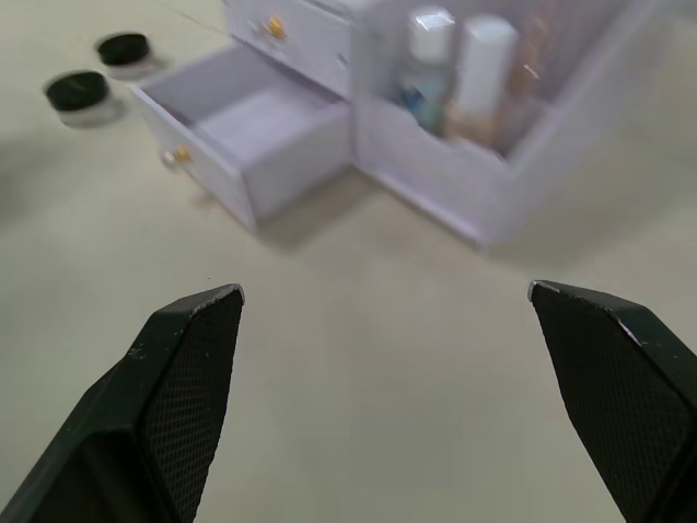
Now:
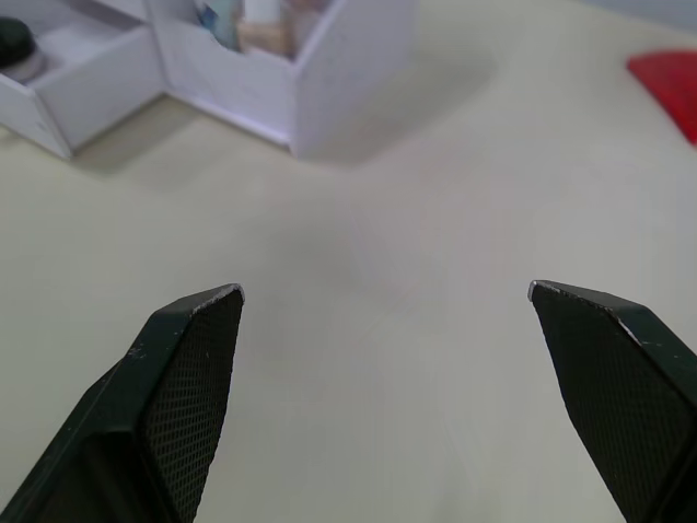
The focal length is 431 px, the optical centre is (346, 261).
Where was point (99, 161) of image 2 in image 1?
[280, 233]
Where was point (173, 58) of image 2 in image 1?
[366, 134]
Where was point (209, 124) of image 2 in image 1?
[390, 201]
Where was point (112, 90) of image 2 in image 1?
[304, 166]
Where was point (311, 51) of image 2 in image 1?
[533, 156]
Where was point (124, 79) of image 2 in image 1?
[317, 155]
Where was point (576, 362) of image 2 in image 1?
on the gripper
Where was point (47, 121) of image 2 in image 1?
[244, 197]
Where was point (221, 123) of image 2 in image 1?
[403, 201]
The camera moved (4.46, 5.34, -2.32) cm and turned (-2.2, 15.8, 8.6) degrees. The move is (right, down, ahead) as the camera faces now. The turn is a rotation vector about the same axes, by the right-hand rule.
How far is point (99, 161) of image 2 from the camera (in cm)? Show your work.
In image 1: (280, 233)
Lens distortion: small
With the camera's turn undone = (280, 233) rotated by (2.2, -15.8, -8.6) degrees = (144, 234)
Disparity in y = 234 - 161 = 73 px
Pixels from centre = 234 - 261 = -27 px
Depth = (focal length × move down - pixels from centre × move ahead) / disparity = (431 × 5.34 - (-27) × (-2.32)) / 73 = (2301.54 - 62.64) / 73 = 2238.9 / 73 = 30.7 cm
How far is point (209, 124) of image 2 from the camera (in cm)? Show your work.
In image 1: (390, 201)
Lens distortion: small
With the camera's turn undone = (390, 201) rotated by (2.2, -15.8, -8.6) degrees = (260, 186)
Disparity in y = 186 - 124 = 62 px
Pixels from centre = 186 - 261 = -75 px
Depth = (focal length × move down - pixels from centre × move ahead) / disparity = (431 × 5.34 - (-75) × (-2.32)) / 62 = (2301.54 - 174) / 62 = 2127.54 / 62 = 34.3 cm
